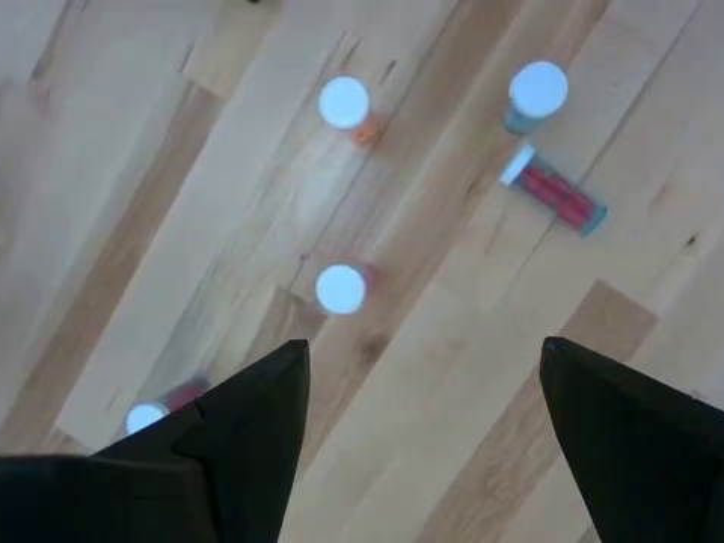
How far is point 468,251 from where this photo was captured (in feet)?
1.02

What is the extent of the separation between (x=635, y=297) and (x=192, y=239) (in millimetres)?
292

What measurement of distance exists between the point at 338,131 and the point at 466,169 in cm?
8.6

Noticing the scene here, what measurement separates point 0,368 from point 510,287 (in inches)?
14.75

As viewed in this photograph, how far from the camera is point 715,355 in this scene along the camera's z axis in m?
0.29

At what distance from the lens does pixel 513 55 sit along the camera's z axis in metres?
0.30

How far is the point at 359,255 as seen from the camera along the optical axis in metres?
0.32

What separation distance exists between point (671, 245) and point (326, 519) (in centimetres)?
29.2

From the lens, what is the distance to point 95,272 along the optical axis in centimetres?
35.1

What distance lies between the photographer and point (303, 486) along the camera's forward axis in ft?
1.12

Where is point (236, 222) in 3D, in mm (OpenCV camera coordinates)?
(-84, -33, 333)

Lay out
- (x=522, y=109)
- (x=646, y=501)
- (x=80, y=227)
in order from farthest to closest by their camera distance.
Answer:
(x=80, y=227) → (x=522, y=109) → (x=646, y=501)

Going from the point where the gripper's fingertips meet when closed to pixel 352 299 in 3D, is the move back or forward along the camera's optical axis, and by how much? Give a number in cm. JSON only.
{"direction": "forward", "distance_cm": 15.3}

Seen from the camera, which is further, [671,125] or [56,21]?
[56,21]

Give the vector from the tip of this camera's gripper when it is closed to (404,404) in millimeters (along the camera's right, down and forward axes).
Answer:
(15, 69, 217)

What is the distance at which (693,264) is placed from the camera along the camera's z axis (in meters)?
0.29

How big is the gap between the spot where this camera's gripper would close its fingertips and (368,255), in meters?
0.21

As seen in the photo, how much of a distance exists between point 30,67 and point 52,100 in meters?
0.03

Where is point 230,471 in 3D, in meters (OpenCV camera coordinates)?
(-0.017, 0.026, 0.065)

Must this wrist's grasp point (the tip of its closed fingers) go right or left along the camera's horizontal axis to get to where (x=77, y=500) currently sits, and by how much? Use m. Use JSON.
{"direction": "left", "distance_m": 0.036}

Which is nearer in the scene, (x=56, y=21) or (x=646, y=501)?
(x=646, y=501)

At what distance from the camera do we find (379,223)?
318 millimetres

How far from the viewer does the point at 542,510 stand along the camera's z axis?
31.7cm

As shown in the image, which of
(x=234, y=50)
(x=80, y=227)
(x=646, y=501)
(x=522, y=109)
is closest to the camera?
(x=646, y=501)

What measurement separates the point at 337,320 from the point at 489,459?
0.14 meters

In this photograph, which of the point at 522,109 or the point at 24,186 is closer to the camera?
the point at 522,109

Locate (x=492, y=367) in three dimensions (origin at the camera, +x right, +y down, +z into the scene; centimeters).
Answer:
(8.5, 6.2, 31.5)
